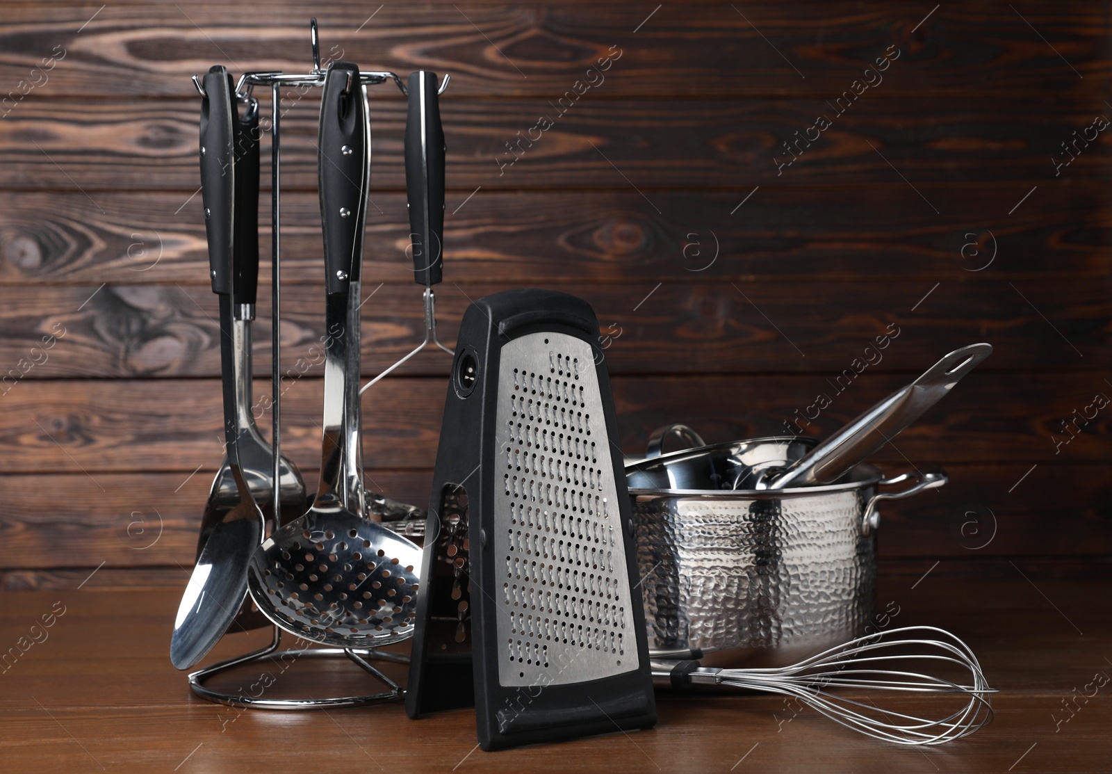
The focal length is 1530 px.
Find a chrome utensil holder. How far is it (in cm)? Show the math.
Position in the image: (272, 647)
Edge pixels: (305, 708), (311, 24)
Size in pixels = √((311 − 305)² + (708 − 24)²) = 684 px
Actual size ≈ 38.2 cm
Depth = focal length × actual size ÷ size in pixels = 1530 × 38.2 ÷ 684 = 85.4 cm
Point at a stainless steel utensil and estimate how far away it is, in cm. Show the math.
Position in the image: (246, 515)
Edge pixels: (201, 657), (224, 70)
Size in pixels = √((224 − 201)² + (657 − 70)²) = 587 px
Actual size ≈ 32.5 cm
Depth = focal length × actual size ÷ size in pixels = 1530 × 32.5 ÷ 587 = 84.7 cm
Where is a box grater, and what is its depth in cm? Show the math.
Position in the image: (529, 536)
Edge pixels: (526, 289), (536, 740)
Size in pixels = √((536 − 526)² + (740 − 289)²) = 451 px
Actual size ≈ 23.2 cm
Depth = focal length × actual size ÷ size in pixels = 1530 × 23.2 ÷ 451 = 78.7 cm
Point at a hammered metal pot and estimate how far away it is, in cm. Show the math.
Position in the image: (759, 560)
Edge pixels: (642, 581), (944, 482)
Size in pixels = √((944 − 642)² + (581 − 482)²) = 318 px
Actual size ≈ 17.5 cm
Depth = focal length × actual size ÷ size in pixels = 1530 × 17.5 ÷ 318 = 84.2 cm
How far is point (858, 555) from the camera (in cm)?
86.8
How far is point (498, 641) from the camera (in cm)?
76.1
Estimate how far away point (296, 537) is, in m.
0.845
